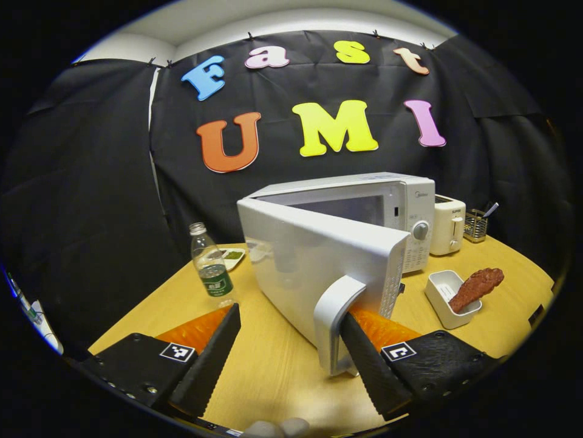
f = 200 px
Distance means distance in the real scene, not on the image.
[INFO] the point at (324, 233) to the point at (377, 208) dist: 29.9 centimeters
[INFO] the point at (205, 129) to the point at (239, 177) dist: 31.5 centimeters
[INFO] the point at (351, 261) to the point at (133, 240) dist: 87.8 centimeters
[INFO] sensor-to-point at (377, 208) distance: 39.8 centimeters
